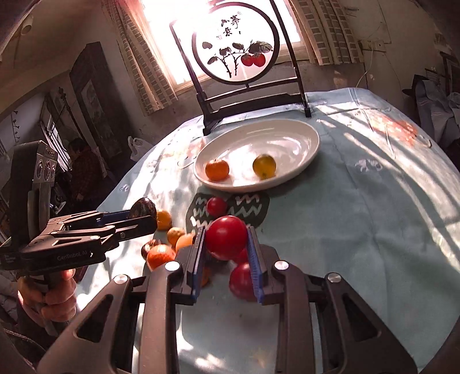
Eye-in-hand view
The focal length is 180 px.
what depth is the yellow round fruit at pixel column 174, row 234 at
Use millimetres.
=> 247 mm
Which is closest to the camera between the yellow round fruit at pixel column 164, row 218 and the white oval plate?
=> the yellow round fruit
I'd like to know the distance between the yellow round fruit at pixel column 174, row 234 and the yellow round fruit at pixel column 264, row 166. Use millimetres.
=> 171 mm
